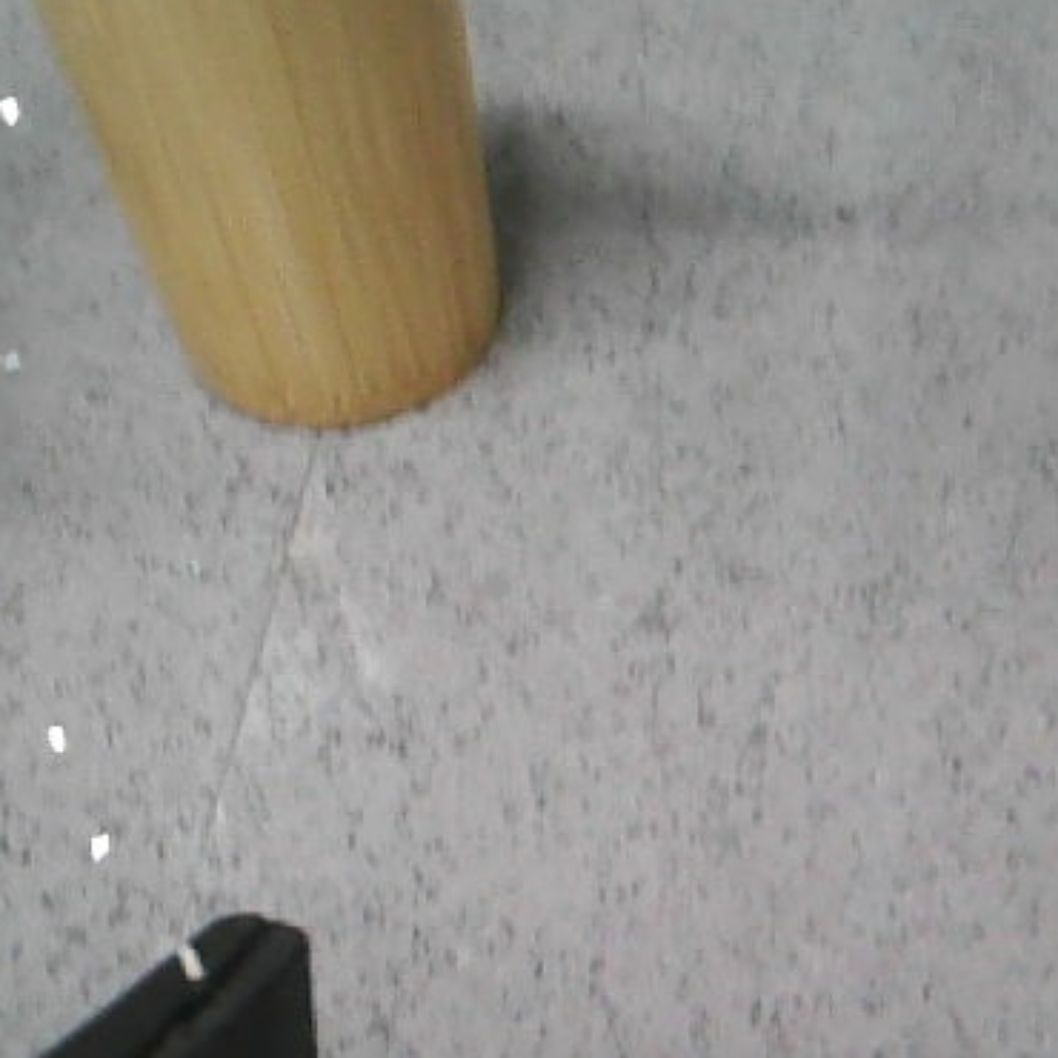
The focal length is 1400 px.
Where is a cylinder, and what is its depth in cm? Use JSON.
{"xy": [284, 110], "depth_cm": 26.2}
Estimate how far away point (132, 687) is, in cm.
30.2
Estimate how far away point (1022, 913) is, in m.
0.276
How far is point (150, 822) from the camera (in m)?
0.286
